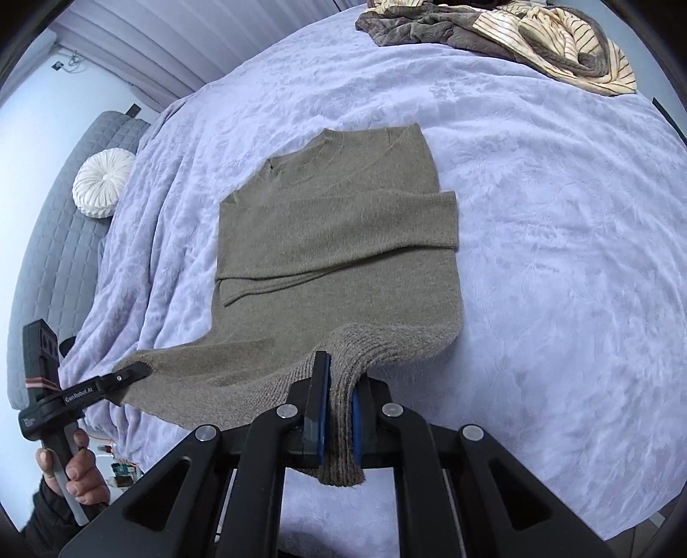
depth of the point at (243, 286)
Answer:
Approximately 0.424m.
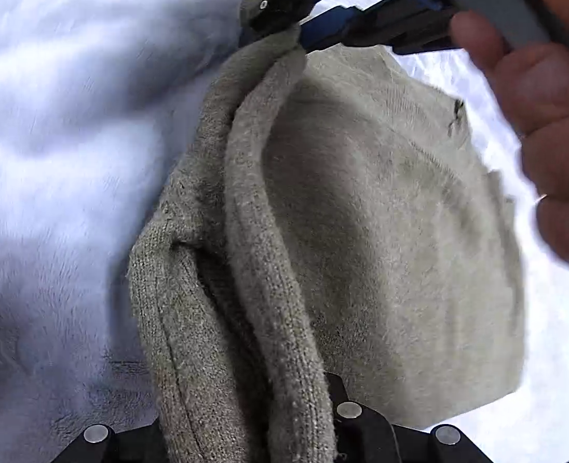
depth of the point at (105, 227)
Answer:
Approximately 0.122m.
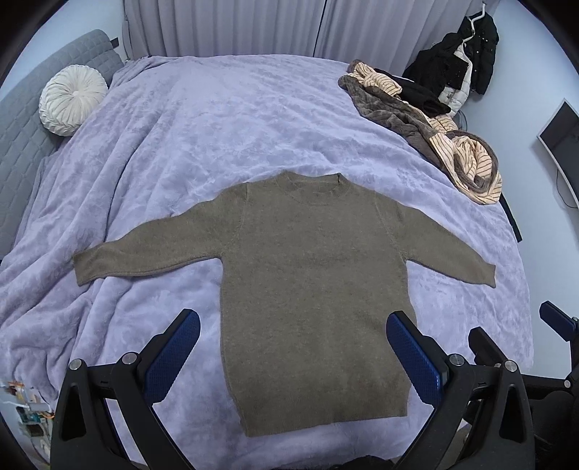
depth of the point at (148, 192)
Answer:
Approximately 0.501m.
